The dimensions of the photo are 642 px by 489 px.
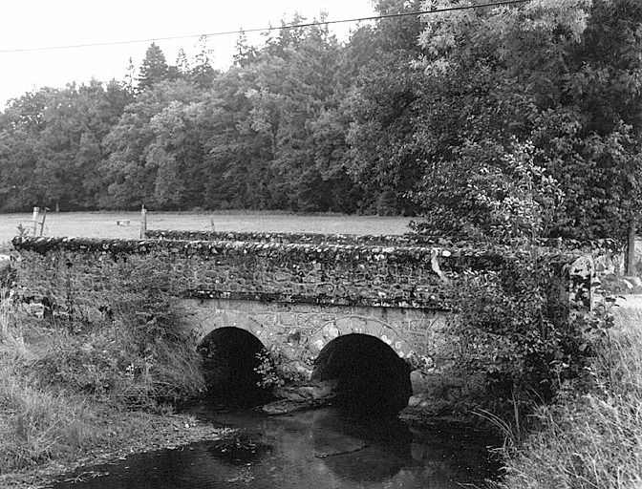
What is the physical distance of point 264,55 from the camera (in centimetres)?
5303

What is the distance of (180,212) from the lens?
51938 mm

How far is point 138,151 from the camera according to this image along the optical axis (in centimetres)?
5594

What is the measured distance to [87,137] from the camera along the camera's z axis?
59.4 meters

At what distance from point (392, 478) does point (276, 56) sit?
145 ft

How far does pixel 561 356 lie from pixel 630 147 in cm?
1021

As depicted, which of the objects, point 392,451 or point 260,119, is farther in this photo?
point 260,119

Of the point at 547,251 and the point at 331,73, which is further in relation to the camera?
the point at 331,73

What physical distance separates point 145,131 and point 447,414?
47278 mm

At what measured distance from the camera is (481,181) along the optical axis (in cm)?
1126

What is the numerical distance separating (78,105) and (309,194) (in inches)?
1058

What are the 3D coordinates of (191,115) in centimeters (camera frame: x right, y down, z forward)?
(-878, -878, 5225)

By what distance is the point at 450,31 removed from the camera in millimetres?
19938

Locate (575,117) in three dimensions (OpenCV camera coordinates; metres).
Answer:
(5.57, -2.77, 16.86)

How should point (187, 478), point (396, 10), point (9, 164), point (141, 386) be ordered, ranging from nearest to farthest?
1. point (187, 478)
2. point (141, 386)
3. point (396, 10)
4. point (9, 164)

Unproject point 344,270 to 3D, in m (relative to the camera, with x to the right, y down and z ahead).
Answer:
(0.37, 0.41, 12.08)

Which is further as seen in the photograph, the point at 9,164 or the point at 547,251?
the point at 9,164

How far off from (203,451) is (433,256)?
4303 mm

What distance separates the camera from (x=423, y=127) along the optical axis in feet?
67.0

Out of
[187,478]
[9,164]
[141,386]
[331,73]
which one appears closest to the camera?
[187,478]

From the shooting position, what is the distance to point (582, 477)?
6.89 meters

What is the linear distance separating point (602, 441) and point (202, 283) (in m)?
7.73

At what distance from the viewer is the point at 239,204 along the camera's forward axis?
50.5 m
